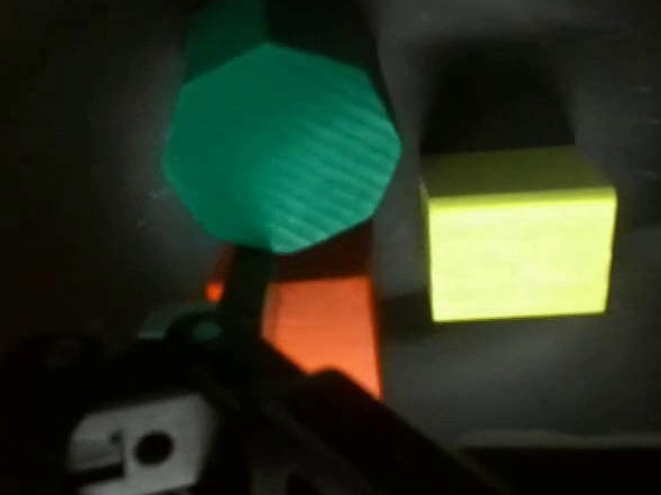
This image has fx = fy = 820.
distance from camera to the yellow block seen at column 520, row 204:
14.7 cm
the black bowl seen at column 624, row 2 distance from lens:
14.5 cm
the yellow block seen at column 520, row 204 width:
3.3 cm
